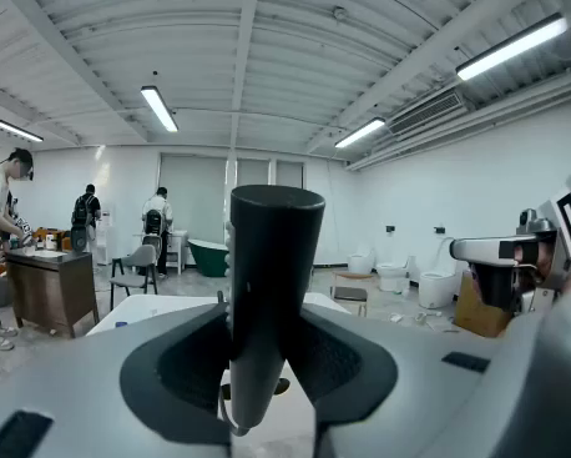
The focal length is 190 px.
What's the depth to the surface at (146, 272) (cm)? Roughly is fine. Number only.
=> 162
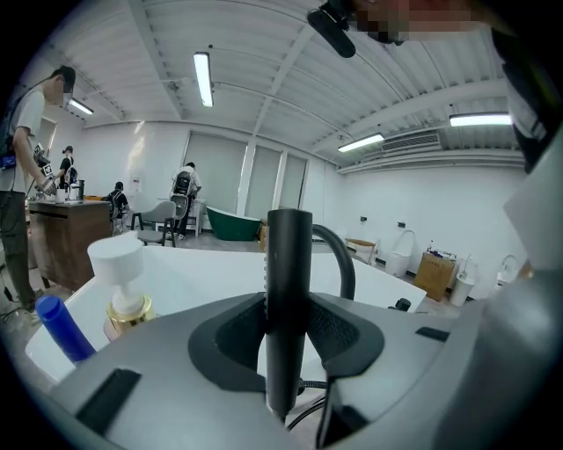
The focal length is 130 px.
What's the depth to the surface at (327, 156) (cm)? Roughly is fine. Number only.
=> 370
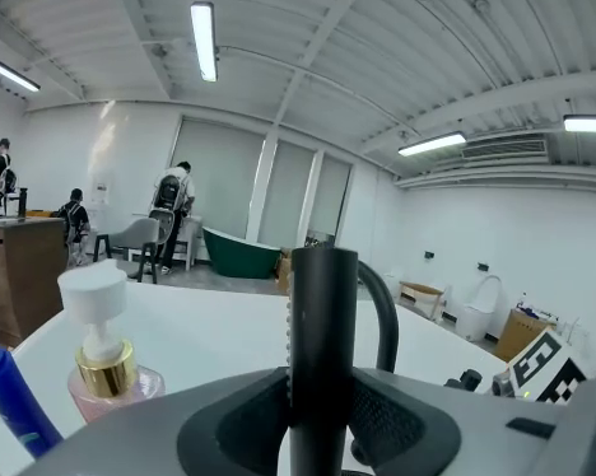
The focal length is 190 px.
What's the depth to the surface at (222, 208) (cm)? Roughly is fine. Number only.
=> 336
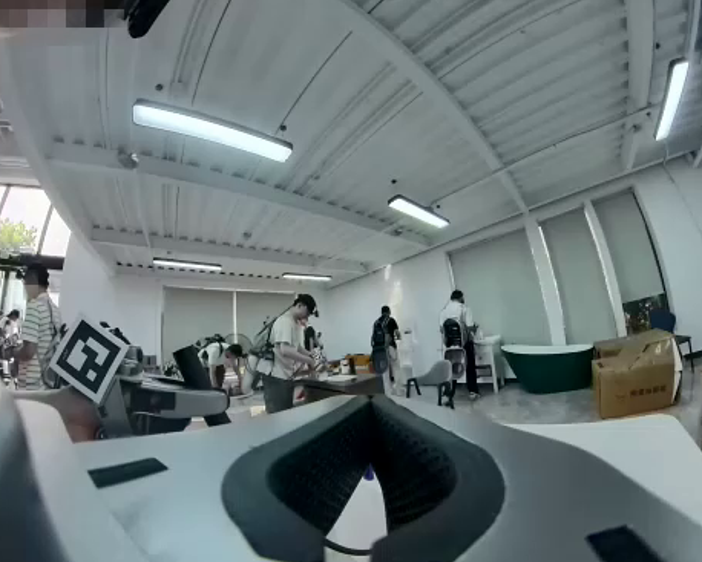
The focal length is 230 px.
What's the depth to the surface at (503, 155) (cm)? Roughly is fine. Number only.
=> 215
